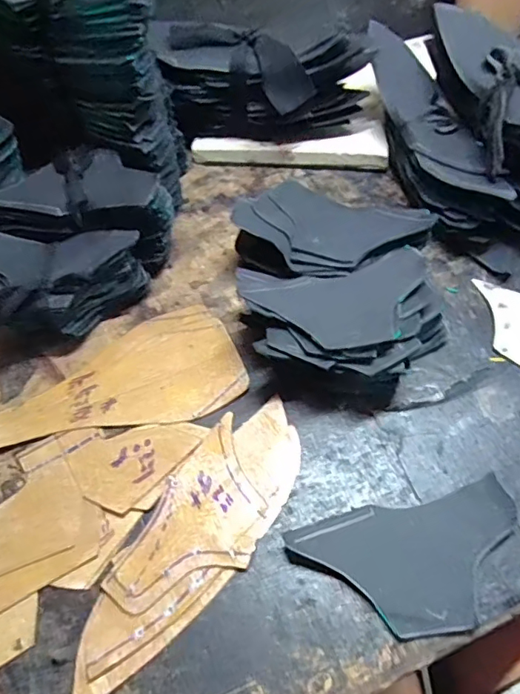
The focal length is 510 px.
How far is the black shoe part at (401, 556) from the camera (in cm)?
33.4
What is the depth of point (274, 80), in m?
0.521
